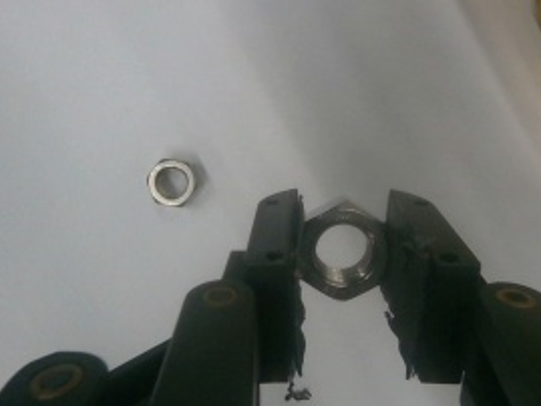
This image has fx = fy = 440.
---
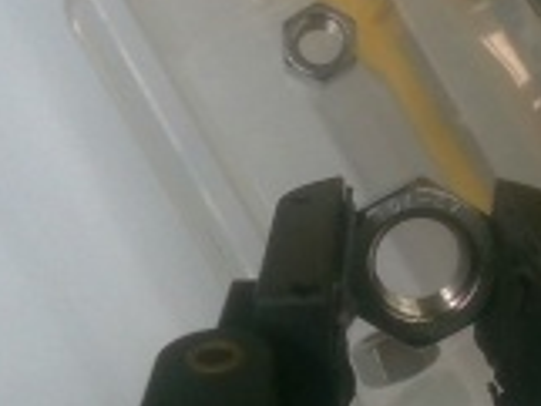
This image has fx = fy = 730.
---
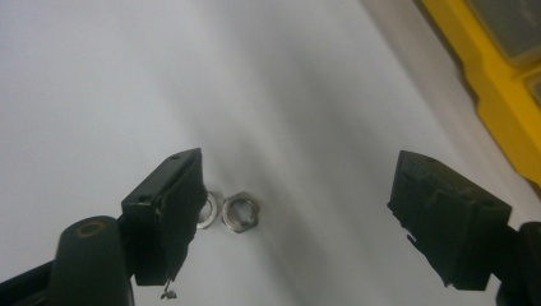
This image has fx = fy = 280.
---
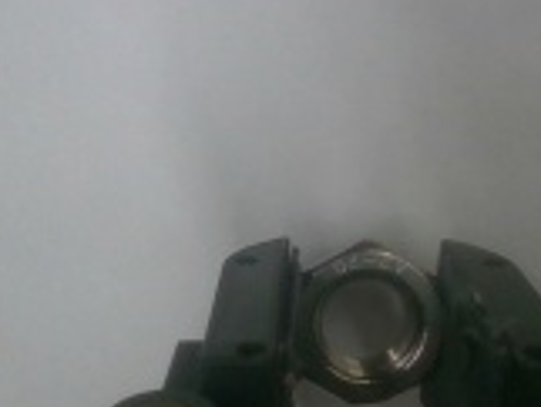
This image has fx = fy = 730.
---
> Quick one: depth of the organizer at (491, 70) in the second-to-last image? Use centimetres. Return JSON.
{"value_cm": 16.6}
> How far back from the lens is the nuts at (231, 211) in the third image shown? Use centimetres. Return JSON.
{"value_cm": 16.6}
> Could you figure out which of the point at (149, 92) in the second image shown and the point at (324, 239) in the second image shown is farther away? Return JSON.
{"value": "point at (149, 92) in the second image shown"}
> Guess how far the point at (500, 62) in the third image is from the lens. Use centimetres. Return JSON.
{"value_cm": 16.5}
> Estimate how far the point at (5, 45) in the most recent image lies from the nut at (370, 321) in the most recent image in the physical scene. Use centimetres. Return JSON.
{"value_cm": 7.4}
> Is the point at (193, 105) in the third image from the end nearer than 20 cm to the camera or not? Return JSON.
{"value": true}
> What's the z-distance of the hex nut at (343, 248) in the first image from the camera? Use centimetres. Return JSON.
{"value_cm": 21.1}
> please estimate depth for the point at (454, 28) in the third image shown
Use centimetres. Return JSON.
{"value_cm": 17.4}
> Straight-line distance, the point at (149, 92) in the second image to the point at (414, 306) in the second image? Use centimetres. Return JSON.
{"value_cm": 7.2}
